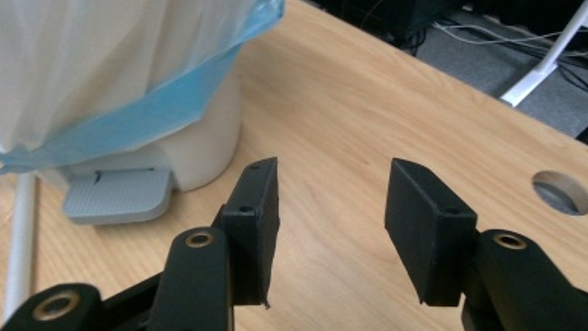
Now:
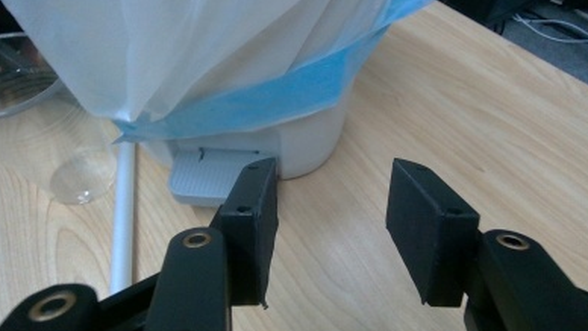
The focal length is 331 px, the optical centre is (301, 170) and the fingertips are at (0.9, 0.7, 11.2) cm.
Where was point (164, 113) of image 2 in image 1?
[37, 141]
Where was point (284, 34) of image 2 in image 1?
[127, 62]
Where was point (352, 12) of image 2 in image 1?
[190, 39]
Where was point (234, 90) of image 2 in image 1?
[102, 115]
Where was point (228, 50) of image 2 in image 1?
[77, 81]
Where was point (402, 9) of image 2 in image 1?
[250, 32]
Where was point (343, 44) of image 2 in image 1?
[193, 66]
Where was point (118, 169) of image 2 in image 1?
[16, 201]
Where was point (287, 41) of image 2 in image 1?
[134, 68]
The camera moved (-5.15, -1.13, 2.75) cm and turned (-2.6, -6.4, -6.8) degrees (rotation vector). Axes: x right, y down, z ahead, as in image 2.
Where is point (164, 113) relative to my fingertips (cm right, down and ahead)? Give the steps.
Same point in image 1: (37, 141)
Lens distortion: small
With the camera's turn undone = (37, 141) rotated by (2.6, 6.4, 6.8) degrees = (97, 102)
Disparity in x = 97 - 164 = -67 px
Pixels from centre = 97 - 301 = -204 px
Depth = (focal length × move right - pixels from centre × move ahead) / disparity = (331 × (-5.15) - (-204) × 2.75) / (-67) = (-1704.65 - (-561)) / (-67) = -1143.65 / (-67) = 17.1 cm
Right of the camera = (x - centre x) × depth / focal length = (164 - 301) × 17.1 / 331 = -7.1 cm
Down from the camera = (y - centre y) × depth / focal length = (113 - 170) × 17.1 / 331 = -2.9 cm
Offset = (right, down, depth) - fingertips = (-7.1, -2.9, 17.1) - (0.9, 0.7, 11.2) = (-8.0, -3.6, 5.9) cm
Would closing now pinch that exact spot? no
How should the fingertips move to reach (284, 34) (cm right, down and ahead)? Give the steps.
Same point in image 1: (127, 62)
Lens distortion: small
With the camera's turn undone = (127, 62) rotated by (2.6, 6.4, 6.8) degrees = (183, 34)
Disparity in x = 183 - 284 = -101 px
Pixels from centre = 183 - 301 = -118 px
Depth = (focal length × move right - pixels from centre × move ahead) / disparity = (331 × (-5.15) - (-118) × 2.75) / (-101) = (-1704.65 - (-324.5)) / (-101) = -1380.15 / (-101) = 13.7 cm
Right of the camera = (x - centre x) × depth / focal length = (284 - 301) × 13.7 / 331 = -0.7 cm
Down from the camera = (y - centre y) × depth / focal length = (34 - 170) × 13.7 / 331 = -5.6 cm
Offset = (right, down, depth) - fingertips = (-0.7, -5.6, 13.7) - (0.9, 0.7, 11.2) = (-1.6, -6.3, 2.5) cm
Would closing now pinch that exact spot? no
